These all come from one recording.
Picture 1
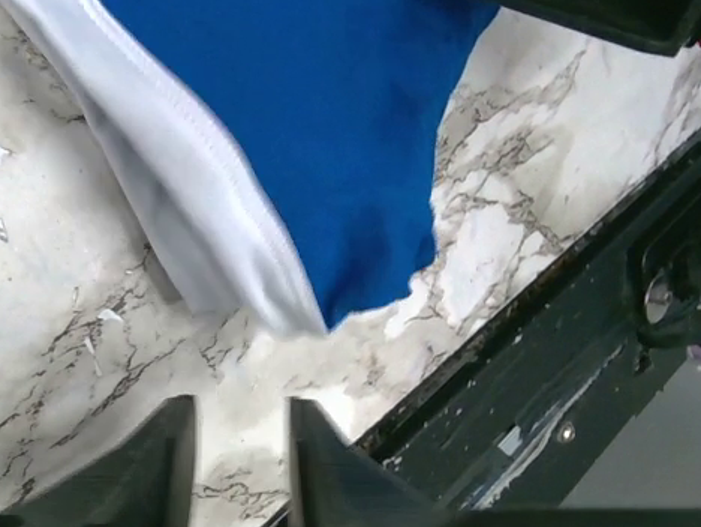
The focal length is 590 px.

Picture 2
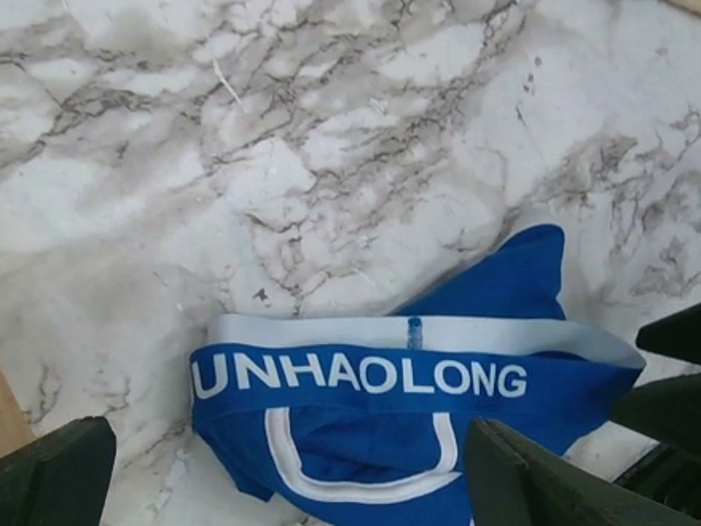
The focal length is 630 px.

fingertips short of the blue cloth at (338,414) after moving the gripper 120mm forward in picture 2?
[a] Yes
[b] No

[b] No

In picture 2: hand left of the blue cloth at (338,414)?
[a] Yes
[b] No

[a] Yes

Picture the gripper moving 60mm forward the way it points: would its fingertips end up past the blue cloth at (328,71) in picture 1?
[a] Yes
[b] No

[b] No

